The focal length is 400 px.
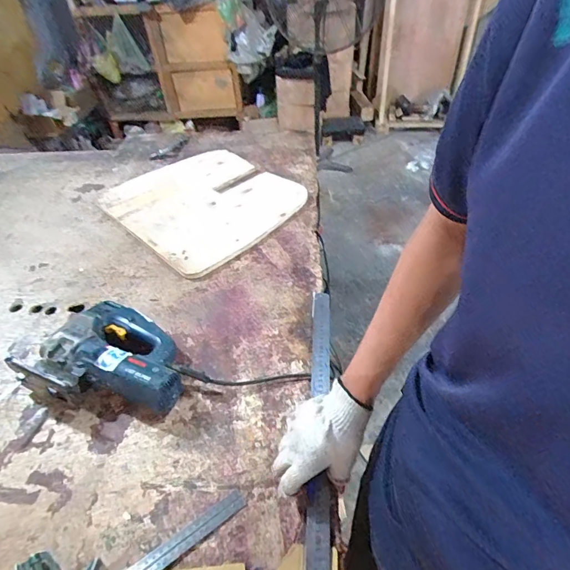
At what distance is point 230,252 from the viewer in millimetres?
883

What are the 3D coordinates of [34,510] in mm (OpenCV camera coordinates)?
(-330, 297, 533)

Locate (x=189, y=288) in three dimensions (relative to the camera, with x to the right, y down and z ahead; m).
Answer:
(-0.194, 0.007, 0.822)

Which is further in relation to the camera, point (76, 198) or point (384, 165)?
point (384, 165)

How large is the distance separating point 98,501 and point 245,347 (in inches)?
12.00

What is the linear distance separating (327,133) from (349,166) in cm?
28.4

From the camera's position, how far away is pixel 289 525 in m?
0.51

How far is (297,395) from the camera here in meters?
0.63

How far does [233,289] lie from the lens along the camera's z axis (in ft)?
2.67

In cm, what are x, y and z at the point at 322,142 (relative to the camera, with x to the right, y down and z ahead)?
(23.4, -89.4, 253.0)

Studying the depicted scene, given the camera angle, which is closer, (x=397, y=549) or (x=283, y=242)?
(x=397, y=549)

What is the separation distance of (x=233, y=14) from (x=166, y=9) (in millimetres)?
487

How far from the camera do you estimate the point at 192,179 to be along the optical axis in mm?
1088

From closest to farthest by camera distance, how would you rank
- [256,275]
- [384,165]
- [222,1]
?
[256,275], [222,1], [384,165]

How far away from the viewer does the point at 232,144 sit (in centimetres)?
121.5

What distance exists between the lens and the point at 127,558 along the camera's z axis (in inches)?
19.17

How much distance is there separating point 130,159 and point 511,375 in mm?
1261

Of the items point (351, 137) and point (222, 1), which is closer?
point (222, 1)

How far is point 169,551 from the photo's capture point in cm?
48.8

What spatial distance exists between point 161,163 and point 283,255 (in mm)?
560

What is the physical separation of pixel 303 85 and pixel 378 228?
0.89 m

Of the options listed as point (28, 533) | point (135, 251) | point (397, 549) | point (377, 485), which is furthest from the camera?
point (135, 251)

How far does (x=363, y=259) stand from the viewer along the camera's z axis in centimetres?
188.3
